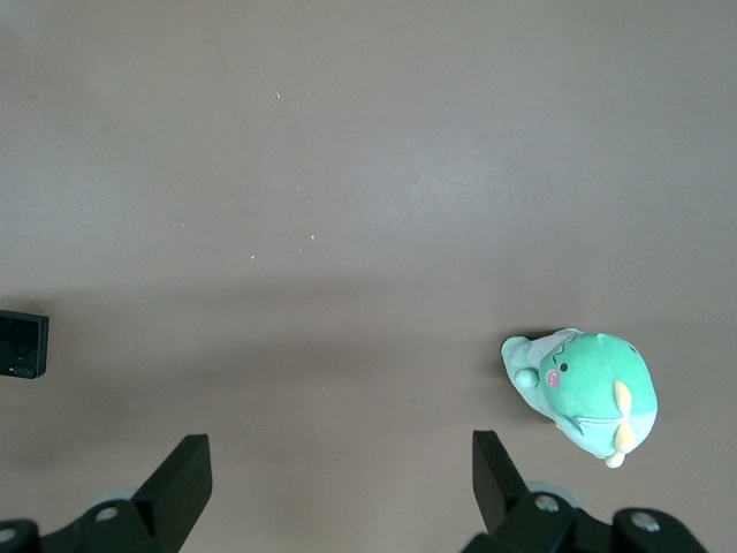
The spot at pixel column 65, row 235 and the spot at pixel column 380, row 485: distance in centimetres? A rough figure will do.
The distance is about 53 cm.
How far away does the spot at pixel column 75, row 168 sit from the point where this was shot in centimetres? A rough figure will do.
Approximately 56 cm.
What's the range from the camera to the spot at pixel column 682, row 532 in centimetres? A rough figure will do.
9 cm or so.
